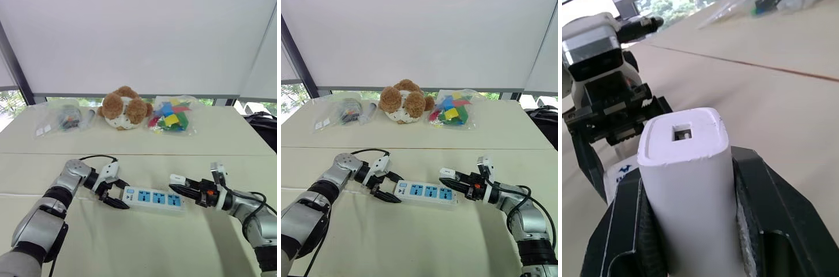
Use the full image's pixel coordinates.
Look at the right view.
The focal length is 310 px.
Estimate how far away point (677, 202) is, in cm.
7.0
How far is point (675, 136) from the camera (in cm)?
8.3
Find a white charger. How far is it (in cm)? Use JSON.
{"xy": [692, 200], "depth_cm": 7.0}
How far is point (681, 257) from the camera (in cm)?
7.6
